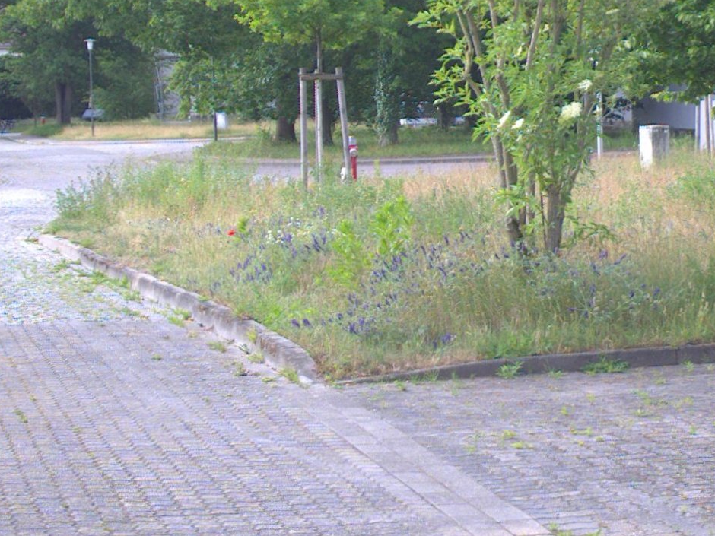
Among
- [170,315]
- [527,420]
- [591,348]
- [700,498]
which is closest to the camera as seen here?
[700,498]

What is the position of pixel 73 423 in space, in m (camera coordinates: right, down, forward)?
(-1.48, 0.80, 13.69)

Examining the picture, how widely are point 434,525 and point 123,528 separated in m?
1.24

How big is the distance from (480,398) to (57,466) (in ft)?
9.80

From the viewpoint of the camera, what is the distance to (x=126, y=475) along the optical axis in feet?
38.6

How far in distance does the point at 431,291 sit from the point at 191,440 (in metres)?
3.23

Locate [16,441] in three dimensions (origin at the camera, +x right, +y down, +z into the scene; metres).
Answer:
(-1.69, 0.85, 13.04)

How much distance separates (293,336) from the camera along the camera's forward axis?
16531mm

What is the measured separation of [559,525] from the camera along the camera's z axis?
10.3m

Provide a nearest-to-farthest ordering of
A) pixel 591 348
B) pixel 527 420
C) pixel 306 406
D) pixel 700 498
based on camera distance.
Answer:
pixel 700 498 → pixel 527 420 → pixel 306 406 → pixel 591 348

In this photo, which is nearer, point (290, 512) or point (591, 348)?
point (290, 512)

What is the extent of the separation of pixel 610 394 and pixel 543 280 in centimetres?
194

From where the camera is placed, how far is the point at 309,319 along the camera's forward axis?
16.4 metres

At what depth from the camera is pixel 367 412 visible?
45.4 ft

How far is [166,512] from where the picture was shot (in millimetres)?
10752

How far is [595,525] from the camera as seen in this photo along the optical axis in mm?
10311

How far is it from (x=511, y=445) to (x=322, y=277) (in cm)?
670

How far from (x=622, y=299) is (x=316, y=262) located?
4.11m

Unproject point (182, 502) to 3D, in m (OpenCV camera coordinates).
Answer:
(-0.73, 0.98, 11.02)

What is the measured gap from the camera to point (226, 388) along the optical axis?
15.0m

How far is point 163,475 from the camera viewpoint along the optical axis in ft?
39.0

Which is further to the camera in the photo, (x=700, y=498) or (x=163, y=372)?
(x=163, y=372)

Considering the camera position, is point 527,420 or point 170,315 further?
point 170,315
